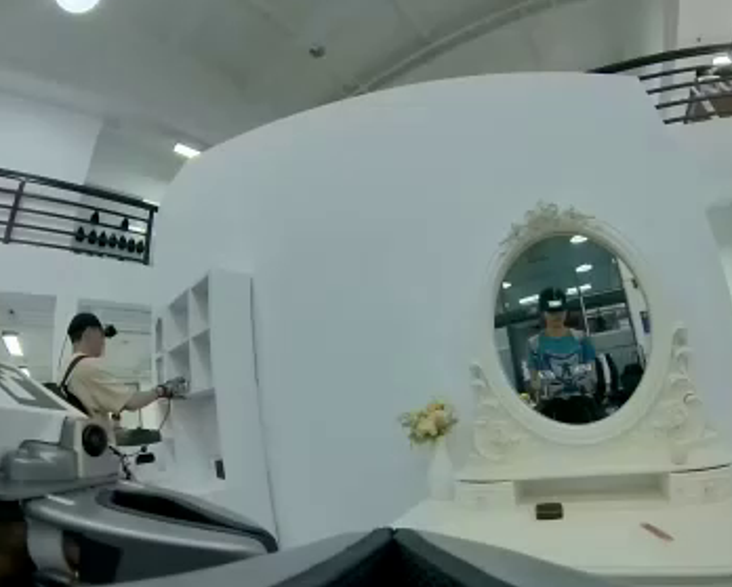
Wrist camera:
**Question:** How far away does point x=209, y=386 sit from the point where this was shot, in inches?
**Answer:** Looks like 59.3 in.

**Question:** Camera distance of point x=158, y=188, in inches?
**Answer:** The camera is 163.3 in from point x=158, y=188.

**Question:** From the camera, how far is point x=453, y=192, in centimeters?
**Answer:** Point x=453, y=192 sits about 113.9 cm away.

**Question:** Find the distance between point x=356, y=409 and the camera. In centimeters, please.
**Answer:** 122.1 cm from the camera.

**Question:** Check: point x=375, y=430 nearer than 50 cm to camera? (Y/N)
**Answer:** N.

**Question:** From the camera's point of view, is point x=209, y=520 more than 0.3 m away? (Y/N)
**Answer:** N.

